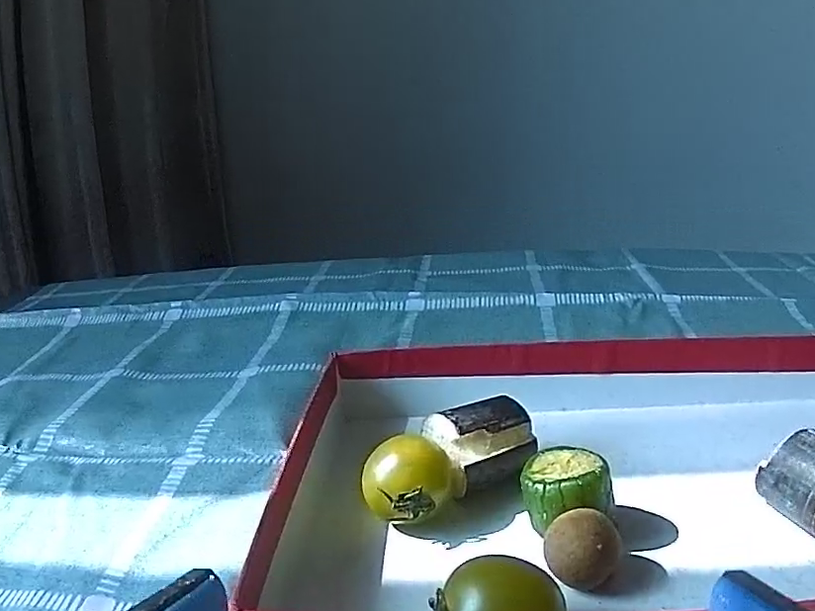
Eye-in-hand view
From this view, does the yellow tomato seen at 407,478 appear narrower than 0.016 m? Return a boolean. false
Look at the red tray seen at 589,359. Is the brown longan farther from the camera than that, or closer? closer
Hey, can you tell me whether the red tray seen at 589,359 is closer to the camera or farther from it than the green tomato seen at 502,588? farther
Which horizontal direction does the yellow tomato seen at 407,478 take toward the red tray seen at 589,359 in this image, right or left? right
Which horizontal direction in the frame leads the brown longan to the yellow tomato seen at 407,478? left
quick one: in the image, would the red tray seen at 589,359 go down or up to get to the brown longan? down
